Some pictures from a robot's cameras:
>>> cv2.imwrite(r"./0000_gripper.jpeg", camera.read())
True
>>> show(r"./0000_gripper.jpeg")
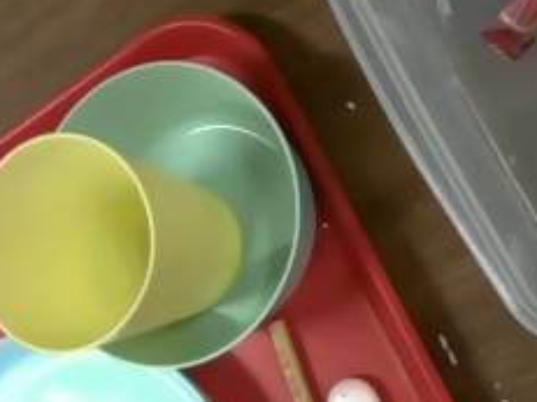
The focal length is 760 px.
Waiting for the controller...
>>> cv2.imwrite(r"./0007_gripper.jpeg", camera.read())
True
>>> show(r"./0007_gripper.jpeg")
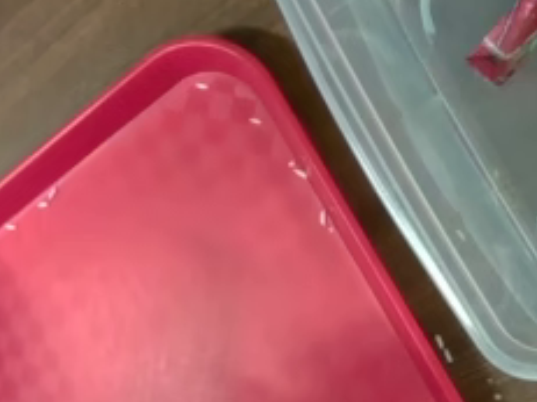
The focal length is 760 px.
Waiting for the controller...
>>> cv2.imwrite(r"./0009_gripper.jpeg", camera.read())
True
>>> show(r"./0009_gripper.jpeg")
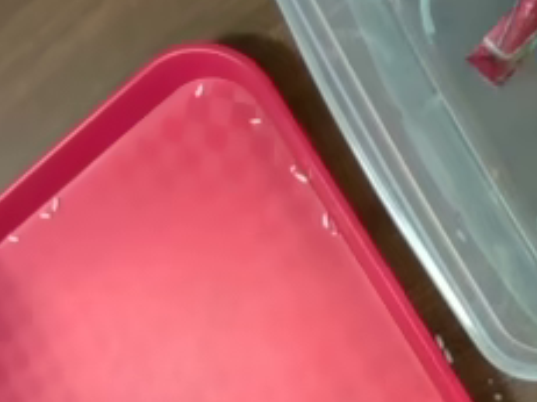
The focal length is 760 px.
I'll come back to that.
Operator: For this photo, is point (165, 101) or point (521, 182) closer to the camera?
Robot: Point (521, 182).
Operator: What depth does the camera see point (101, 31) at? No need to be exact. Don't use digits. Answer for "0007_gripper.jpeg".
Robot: Four hundred five millimetres.
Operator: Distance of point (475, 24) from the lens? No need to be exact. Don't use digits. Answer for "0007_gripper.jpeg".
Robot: Three hundred nine millimetres.
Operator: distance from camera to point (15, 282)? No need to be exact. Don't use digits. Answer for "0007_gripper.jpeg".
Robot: Four hundred thirty-five millimetres.
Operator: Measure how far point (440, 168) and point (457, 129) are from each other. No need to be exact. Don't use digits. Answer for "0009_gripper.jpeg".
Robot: Twenty-six millimetres.
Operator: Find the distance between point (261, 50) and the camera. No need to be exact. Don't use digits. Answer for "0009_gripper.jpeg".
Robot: Three hundred sixty-two millimetres.
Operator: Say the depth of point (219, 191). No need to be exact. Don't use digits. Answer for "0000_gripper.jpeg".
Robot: Three hundred forty-one millimetres.
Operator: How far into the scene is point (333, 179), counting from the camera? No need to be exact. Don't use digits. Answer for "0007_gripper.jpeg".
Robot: Three hundred thirty-nine millimetres.
